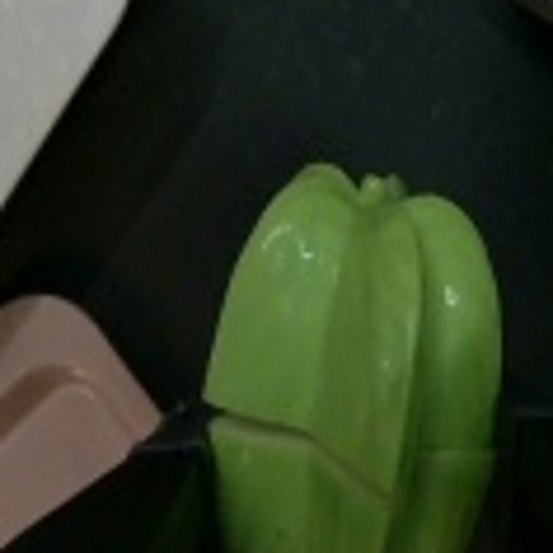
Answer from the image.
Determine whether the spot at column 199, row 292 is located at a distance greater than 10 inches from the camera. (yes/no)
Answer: no
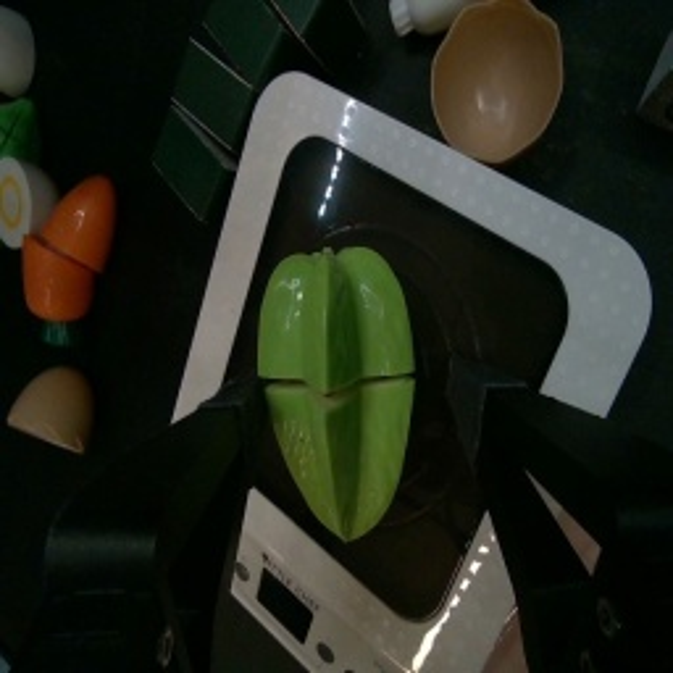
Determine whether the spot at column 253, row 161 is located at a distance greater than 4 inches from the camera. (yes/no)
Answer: yes
